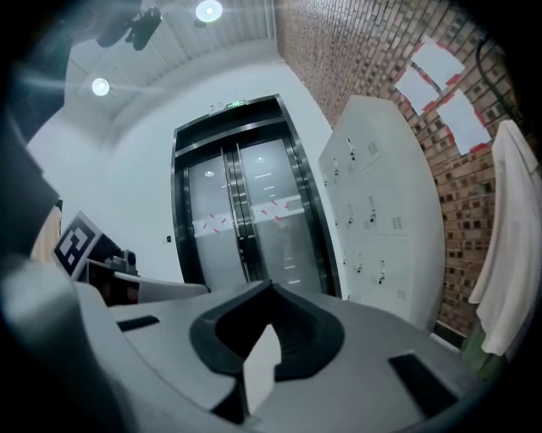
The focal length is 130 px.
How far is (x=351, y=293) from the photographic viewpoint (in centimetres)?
119.6

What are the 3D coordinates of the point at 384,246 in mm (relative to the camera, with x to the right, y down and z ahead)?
(744, 204, 664)

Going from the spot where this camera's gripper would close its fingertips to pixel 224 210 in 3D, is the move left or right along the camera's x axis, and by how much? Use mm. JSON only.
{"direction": "left", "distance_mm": 644}

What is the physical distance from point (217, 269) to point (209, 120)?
2.42 metres

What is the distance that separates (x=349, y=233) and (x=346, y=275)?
55.3 cm

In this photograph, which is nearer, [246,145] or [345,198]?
[345,198]

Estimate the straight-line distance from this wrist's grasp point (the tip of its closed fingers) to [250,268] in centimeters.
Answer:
165.2

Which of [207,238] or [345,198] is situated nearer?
[345,198]

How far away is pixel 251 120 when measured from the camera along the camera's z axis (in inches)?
72.64

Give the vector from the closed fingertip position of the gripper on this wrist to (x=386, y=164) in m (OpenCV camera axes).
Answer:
(0.638, -0.332, 0.426)

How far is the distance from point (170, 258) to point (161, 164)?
162.3 centimetres

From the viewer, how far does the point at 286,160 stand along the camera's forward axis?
1.77 meters

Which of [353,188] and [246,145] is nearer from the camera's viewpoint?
[353,188]

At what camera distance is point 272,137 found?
1.83m

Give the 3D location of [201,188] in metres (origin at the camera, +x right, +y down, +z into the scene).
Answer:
(-1.065, -0.419, 1.805)

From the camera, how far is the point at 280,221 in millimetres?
1678

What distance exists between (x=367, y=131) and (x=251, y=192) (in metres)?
1.47

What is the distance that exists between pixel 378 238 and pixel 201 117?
289.4cm

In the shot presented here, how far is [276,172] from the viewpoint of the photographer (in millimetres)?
1762

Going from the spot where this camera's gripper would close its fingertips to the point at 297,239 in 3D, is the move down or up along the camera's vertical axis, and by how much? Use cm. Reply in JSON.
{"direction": "down", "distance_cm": 26.6}

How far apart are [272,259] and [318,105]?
2.54 m

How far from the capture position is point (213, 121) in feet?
5.97

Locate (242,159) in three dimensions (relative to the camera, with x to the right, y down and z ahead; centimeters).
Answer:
(-43.6, -85.2, 182.7)

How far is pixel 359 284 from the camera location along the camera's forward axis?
101.1 cm

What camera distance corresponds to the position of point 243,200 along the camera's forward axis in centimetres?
172.4
